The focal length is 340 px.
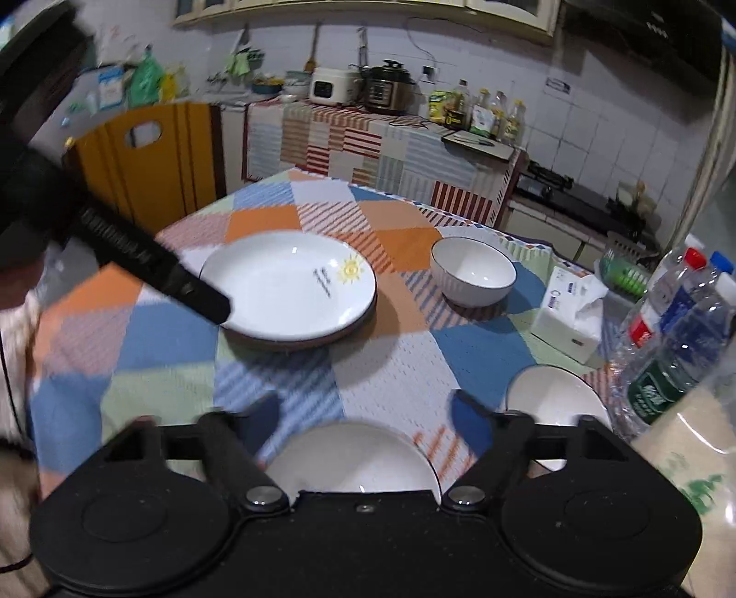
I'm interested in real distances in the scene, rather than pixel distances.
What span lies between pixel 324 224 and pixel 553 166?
1.43m

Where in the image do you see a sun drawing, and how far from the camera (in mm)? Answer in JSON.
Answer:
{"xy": [350, 269], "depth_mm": 423}

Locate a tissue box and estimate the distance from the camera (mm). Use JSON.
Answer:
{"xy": [570, 318], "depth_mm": 382}

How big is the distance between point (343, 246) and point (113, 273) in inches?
14.18

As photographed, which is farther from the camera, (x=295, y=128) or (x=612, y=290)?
(x=295, y=128)

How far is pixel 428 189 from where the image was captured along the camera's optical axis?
1.35 meters

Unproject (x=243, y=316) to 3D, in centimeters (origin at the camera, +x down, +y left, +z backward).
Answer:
(-0.2, 13.2, -35.9)

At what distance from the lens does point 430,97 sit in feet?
4.80

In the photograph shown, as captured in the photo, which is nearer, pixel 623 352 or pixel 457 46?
pixel 623 352

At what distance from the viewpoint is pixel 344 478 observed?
25.2 cm

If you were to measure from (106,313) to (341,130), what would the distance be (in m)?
1.33

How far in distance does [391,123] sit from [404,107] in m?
0.29

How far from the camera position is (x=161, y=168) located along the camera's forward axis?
2.078ft

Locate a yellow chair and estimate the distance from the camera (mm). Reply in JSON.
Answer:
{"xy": [152, 170], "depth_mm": 619}

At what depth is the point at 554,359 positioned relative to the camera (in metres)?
0.39

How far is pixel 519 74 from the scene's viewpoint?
1.20 m

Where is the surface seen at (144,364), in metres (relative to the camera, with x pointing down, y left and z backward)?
(0.050, 0.239, -0.317)

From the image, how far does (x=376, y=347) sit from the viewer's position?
38.1 cm

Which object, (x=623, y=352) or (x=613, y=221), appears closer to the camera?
(x=623, y=352)

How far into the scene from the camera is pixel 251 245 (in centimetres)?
41.8
